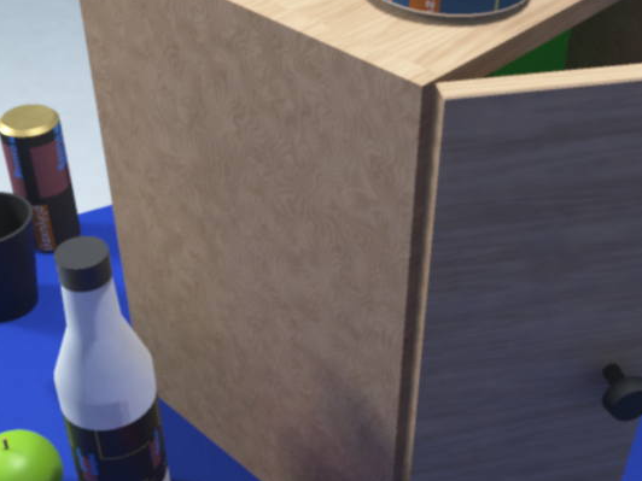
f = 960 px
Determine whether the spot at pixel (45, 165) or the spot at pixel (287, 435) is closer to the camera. The spot at pixel (287, 435).
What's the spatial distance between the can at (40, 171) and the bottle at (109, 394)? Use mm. Approximately 340 mm.
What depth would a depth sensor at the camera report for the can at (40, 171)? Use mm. Approximately 857 mm.
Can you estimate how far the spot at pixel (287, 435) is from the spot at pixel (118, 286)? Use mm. Approximately 298 mm.
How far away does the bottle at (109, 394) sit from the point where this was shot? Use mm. Approximately 579 mm.
